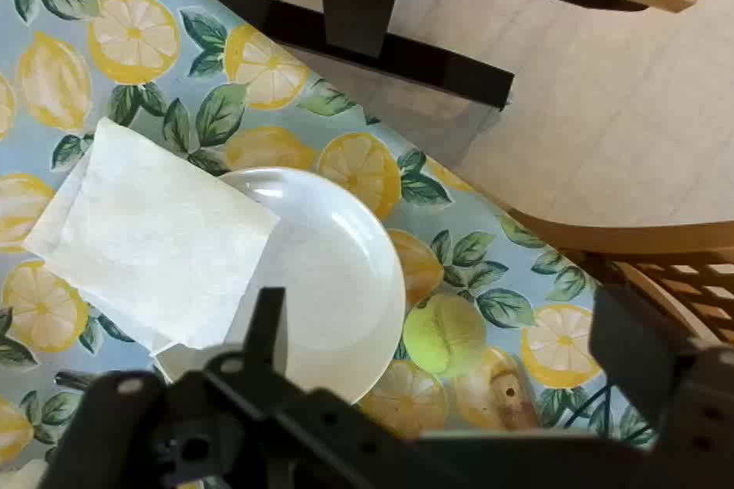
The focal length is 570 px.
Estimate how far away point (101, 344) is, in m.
0.520
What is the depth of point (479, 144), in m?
1.253
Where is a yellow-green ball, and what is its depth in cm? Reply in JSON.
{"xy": [444, 322], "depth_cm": 50.1}
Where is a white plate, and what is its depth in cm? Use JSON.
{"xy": [330, 256], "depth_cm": 49.4}
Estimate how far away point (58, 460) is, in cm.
8.9
